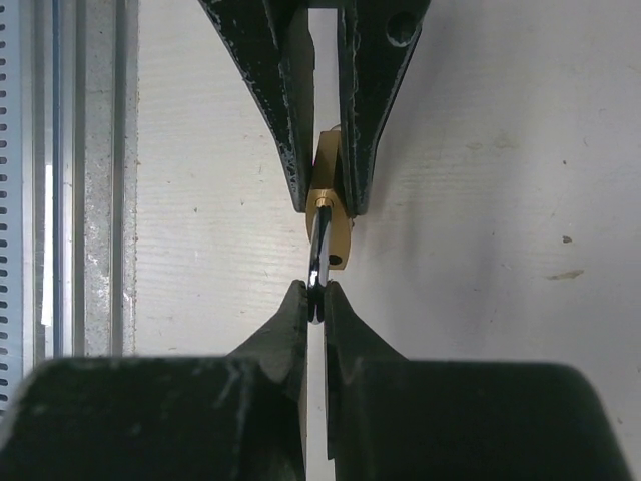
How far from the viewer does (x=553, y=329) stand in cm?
18.1

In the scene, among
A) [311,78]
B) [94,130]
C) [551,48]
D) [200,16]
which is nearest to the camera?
[311,78]

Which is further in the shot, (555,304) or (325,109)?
(325,109)

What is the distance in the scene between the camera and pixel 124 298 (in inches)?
9.46

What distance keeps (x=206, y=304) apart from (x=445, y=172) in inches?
5.84

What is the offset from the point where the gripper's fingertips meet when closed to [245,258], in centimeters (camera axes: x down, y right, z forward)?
(-0.9, -4.1, 6.8)

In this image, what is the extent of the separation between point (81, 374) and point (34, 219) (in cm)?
27.8

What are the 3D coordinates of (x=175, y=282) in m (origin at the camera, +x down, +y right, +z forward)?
(0.023, -0.086, 0.229)

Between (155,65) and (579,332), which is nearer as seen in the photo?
(579,332)

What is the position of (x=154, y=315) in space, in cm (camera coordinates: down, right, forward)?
(4.3, -10.0, 23.3)

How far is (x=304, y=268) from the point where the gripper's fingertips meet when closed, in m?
0.06

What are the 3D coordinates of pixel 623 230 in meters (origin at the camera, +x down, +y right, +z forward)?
(-0.006, 0.135, 0.172)

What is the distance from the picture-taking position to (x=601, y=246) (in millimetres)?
175

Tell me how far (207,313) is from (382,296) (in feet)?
0.33

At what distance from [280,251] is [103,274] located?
12.1cm

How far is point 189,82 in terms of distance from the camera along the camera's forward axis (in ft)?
0.72

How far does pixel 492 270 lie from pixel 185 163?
174 mm

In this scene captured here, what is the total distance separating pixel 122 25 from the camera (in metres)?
0.23

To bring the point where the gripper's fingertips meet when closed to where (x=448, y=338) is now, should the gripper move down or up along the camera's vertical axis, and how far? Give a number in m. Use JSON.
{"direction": "down", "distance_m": 0.029}

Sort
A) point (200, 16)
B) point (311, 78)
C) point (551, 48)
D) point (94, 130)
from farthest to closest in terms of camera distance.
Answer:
point (94, 130), point (200, 16), point (551, 48), point (311, 78)

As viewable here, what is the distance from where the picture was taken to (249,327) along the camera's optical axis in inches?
8.61

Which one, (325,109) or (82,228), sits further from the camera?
(82,228)

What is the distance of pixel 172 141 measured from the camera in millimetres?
224

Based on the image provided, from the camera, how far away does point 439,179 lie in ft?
0.62

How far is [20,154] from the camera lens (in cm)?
25.4

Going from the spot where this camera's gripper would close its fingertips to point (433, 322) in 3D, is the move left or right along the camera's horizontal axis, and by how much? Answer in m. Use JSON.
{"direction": "right", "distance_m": 0.057}

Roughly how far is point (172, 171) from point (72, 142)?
77mm
